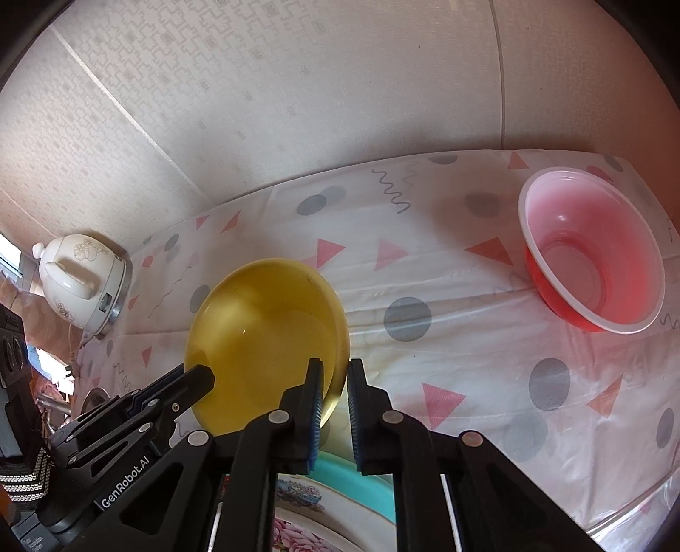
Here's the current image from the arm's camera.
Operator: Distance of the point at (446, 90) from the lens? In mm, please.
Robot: Measured from the camera, the point at (446, 90) is 186mm away.
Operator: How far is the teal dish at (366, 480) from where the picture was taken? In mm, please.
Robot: The teal dish at (366, 480) lies at roughly 120mm from the camera.
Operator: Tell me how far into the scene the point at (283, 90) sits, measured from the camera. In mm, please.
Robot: The scene depth at the point at (283, 90) is 193mm.
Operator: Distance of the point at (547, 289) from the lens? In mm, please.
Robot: Along the camera's viewing axis, the point at (547, 289) is 103mm out.
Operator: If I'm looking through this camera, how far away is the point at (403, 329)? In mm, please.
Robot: From the lens, the point at (403, 329) is about 161mm away.
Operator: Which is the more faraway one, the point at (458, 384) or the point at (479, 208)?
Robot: Between the point at (458, 384) and the point at (479, 208), the greater distance from the camera belongs to the point at (479, 208).
